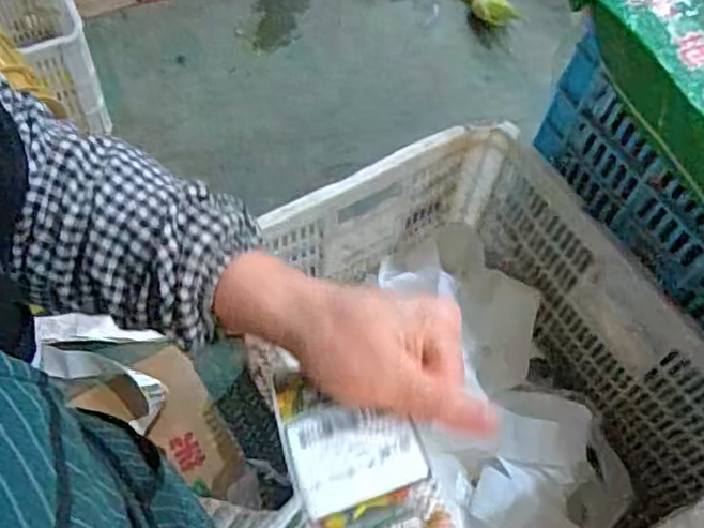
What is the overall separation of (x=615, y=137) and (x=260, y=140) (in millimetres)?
963

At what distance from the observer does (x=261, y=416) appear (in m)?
1.350

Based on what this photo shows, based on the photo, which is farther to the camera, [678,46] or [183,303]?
[678,46]

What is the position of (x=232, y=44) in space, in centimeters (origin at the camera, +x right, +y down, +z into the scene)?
(-30.5, -55.8, 183.1)

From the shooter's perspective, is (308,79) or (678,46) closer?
(678,46)

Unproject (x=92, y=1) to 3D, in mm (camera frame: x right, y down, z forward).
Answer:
(-696, -703, 1905)

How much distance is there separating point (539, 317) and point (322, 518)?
2.512 ft

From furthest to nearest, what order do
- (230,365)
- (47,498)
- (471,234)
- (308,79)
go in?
(308,79) > (230,365) > (471,234) > (47,498)

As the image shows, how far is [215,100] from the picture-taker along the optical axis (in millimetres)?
1727

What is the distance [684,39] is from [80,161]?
61.2 centimetres

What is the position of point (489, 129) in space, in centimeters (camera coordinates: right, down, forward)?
(18.0, -17.8, 97.1)

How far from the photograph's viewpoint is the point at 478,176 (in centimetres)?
104.3

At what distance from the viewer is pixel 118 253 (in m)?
0.366

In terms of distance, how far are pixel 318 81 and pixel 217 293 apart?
1.514 m

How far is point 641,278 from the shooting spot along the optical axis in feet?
2.907

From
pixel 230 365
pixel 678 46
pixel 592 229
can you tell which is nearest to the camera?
pixel 678 46

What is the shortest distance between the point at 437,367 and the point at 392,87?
1.558 meters

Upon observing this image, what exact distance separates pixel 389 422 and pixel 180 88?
156.9cm

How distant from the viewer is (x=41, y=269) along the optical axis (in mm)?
370

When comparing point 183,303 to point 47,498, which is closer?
point 47,498

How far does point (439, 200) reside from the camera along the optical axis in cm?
107.4

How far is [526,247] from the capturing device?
1021mm

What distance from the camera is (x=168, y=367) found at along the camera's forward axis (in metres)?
1.354
